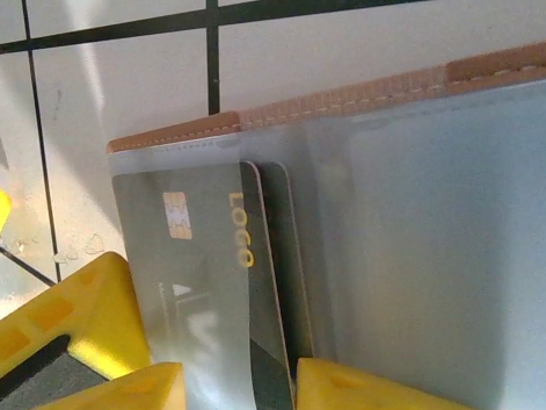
In the camera picture, the vertical way to aim at the grey card near 208,293 is up.
